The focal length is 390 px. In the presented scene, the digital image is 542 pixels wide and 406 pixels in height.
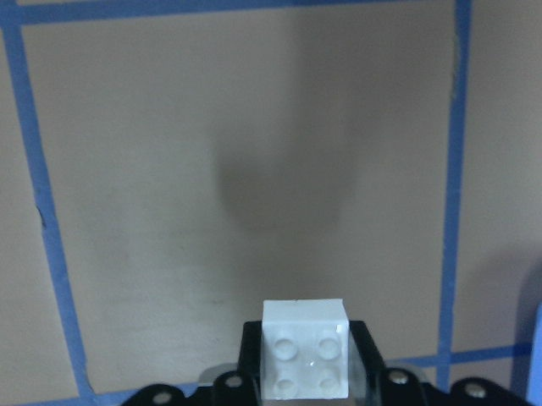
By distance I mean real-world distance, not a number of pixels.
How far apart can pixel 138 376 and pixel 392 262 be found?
0.185 meters

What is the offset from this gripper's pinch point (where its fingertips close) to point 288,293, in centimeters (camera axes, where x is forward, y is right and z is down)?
(9.6, -0.3, 0.0)

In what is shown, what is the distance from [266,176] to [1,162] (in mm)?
151

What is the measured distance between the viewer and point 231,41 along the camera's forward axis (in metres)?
0.217

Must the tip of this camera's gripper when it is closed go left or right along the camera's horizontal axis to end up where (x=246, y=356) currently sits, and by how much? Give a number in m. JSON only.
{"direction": "left", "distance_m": 0.021}

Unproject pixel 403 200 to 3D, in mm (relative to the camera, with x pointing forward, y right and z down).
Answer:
(247, 82, -2)

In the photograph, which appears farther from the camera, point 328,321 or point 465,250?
point 465,250

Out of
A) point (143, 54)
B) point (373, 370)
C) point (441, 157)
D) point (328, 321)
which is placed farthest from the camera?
point (441, 157)

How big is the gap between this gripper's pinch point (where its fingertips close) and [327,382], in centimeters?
1.7

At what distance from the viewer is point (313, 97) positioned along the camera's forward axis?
0.228m

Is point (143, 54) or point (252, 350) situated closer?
point (252, 350)

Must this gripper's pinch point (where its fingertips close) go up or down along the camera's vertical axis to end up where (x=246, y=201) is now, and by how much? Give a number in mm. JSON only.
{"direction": "up", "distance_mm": 59}

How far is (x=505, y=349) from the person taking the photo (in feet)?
0.910

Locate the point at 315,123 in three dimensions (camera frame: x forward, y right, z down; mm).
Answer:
(231, 25, -48)

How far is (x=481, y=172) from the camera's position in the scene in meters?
0.246

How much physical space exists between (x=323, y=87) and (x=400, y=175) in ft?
0.236

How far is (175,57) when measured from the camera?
21.7 centimetres

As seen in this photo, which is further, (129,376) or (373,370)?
(129,376)

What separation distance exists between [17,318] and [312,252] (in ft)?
0.628

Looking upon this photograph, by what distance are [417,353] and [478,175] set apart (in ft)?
0.423

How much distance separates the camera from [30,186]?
227 millimetres

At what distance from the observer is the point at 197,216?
240 millimetres

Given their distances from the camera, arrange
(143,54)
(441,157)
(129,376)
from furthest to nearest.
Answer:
(129,376) > (441,157) > (143,54)

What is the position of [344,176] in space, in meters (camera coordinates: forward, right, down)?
(0.240, 0.043, -0.017)

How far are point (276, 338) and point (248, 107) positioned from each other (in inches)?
5.24

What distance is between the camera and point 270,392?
148 millimetres

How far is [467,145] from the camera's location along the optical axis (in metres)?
0.241
